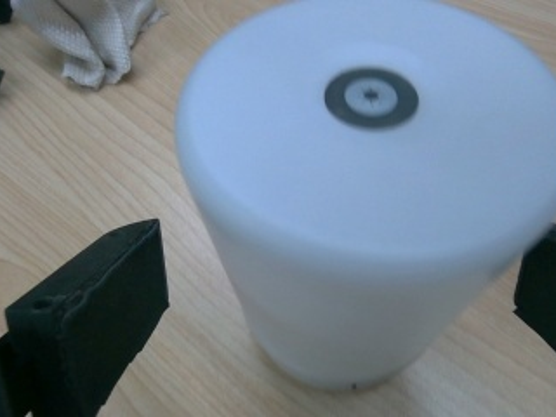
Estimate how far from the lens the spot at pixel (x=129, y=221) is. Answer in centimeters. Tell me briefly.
About 20.8 centimetres from the camera.
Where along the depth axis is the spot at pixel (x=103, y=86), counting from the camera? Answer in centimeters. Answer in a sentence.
That's 27.3 centimetres.
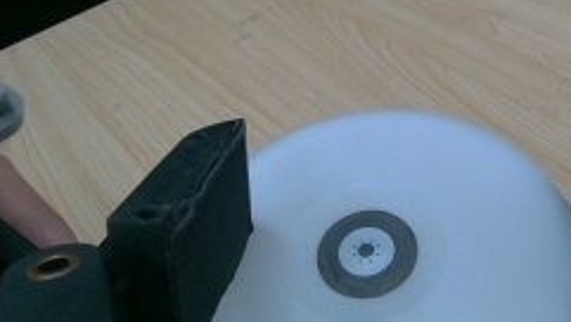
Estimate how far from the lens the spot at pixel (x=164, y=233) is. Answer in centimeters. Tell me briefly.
About 6.8 centimetres from the camera.
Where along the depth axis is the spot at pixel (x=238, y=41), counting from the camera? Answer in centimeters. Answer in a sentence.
That's 39.3 centimetres.
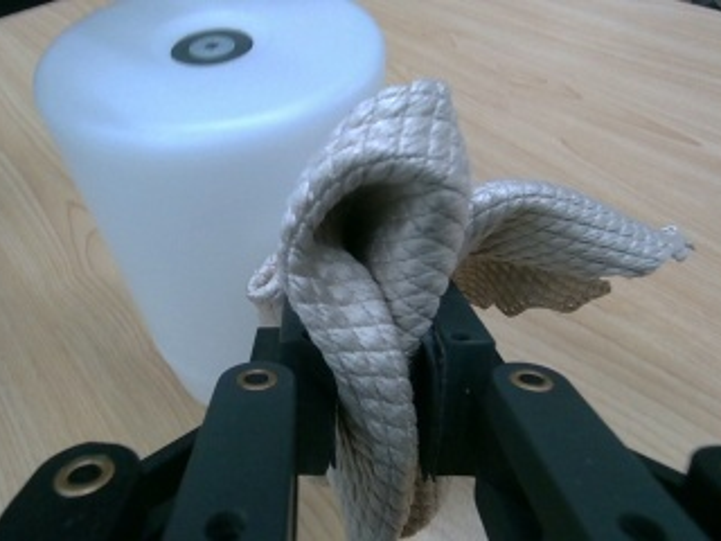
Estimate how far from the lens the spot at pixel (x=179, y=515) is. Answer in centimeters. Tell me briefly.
About 4.6 centimetres from the camera.
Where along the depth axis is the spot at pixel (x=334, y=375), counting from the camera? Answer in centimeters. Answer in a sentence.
That's 7.8 centimetres.
